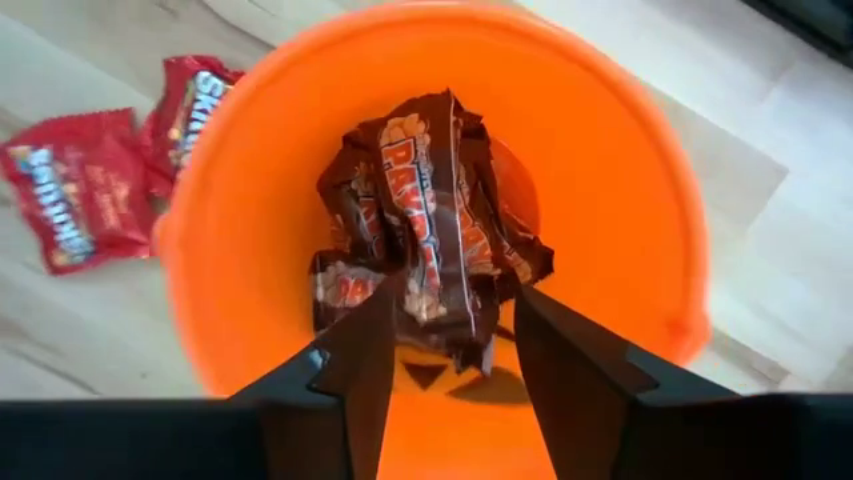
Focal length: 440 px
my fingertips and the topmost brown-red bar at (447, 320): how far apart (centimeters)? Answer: 5.0 cm
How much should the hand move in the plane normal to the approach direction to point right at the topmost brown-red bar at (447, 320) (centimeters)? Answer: left by 0.3 cm and down by 2.8 cm
